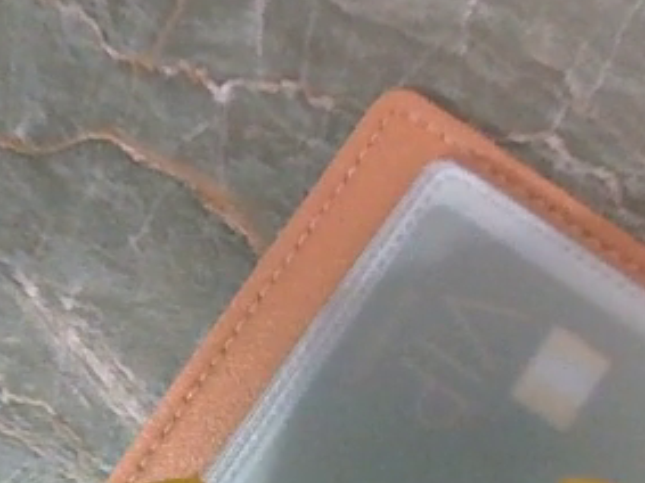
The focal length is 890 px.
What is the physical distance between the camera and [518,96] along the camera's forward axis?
125 mm

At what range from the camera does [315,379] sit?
13.0 cm

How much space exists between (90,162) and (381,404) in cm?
5.7

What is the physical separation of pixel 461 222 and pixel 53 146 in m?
0.064

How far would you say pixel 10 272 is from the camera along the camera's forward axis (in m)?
0.140

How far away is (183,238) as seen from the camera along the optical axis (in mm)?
135

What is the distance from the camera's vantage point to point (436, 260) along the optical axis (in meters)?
0.126

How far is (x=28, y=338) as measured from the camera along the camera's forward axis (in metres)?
0.139

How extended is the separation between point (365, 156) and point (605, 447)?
5.2cm

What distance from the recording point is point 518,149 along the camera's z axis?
12.5 cm

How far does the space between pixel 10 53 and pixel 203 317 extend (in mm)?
52

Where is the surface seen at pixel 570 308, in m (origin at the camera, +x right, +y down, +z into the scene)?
(0.034, 0.009, 0.121)

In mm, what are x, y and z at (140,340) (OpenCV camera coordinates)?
(-27, 15, 136)

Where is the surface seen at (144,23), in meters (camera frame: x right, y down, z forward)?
(-0.027, -0.034, 0.137)

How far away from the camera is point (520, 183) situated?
0.406ft

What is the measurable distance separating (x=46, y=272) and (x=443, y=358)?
2.42 inches

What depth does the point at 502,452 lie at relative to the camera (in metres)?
0.123
